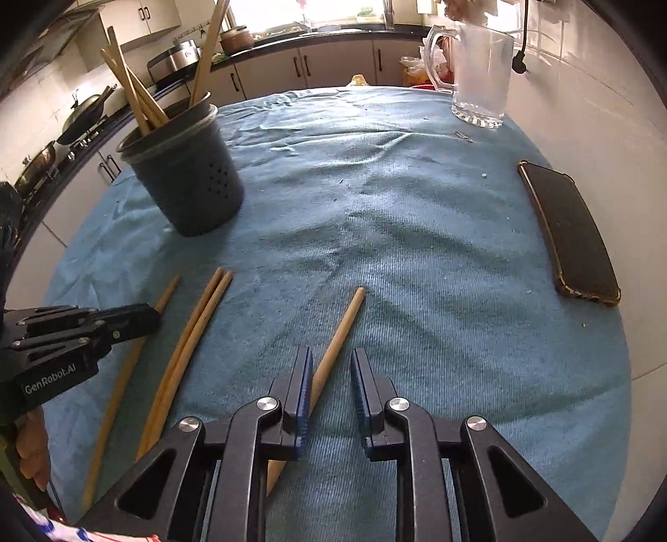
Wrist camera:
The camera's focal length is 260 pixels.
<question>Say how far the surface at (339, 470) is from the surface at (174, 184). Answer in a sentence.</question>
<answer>My estimate is 20.4 centimeters.</answer>
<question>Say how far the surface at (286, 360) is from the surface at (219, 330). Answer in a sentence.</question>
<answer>My estimate is 4.9 centimeters.</answer>
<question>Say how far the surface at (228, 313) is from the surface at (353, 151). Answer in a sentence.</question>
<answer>My estimate is 18.9 centimeters.</answer>
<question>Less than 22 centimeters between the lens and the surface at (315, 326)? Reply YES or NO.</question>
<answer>YES</answer>
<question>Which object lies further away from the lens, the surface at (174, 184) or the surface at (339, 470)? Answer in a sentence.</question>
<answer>It would be the surface at (174, 184).</answer>
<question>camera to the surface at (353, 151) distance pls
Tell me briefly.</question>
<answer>About 22.6 centimeters.</answer>
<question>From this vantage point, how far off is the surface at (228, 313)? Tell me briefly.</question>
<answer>Roughly 15.3 centimeters.</answer>
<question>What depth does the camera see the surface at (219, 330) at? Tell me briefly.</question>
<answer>Looks like 14.8 centimeters.</answer>
